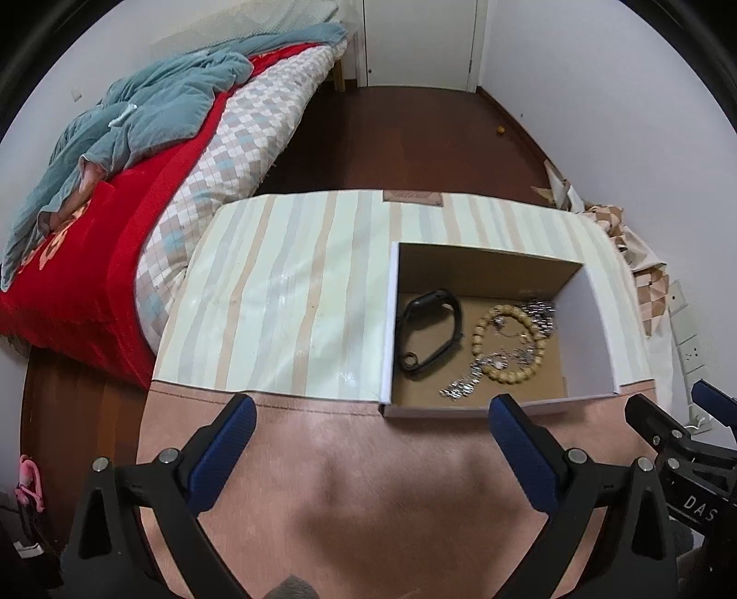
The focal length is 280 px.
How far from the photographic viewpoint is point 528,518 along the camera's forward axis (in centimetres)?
16.4

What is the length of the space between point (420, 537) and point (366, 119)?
1.724m

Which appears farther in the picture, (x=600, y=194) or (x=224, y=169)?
(x=600, y=194)

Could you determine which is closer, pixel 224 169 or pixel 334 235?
pixel 334 235

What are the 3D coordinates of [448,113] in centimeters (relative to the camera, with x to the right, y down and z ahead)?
(47.6, -123.4, 138.2)

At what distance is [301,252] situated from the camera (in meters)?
0.292

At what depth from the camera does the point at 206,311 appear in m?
0.262

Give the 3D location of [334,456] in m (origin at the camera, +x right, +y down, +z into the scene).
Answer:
(-0.029, 0.112, 0.200)

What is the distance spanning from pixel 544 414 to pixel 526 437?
0.169 m

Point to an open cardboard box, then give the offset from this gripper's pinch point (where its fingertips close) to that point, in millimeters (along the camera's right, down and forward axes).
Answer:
[594, 332], offset (189, -19, 53)

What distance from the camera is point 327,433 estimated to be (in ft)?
0.686

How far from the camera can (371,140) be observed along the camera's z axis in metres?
1.197

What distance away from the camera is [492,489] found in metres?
0.182

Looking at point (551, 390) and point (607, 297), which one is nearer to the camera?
point (551, 390)

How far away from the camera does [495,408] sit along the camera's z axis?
10.3cm

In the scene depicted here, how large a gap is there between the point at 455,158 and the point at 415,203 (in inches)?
41.12

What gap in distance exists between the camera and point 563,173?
0.965 meters

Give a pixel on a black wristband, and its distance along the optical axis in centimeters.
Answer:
[431, 330], 24.7 centimeters

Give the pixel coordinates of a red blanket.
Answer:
(106,231)

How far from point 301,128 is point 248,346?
151.7 cm

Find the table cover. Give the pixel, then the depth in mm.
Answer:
[286,295], 268 mm
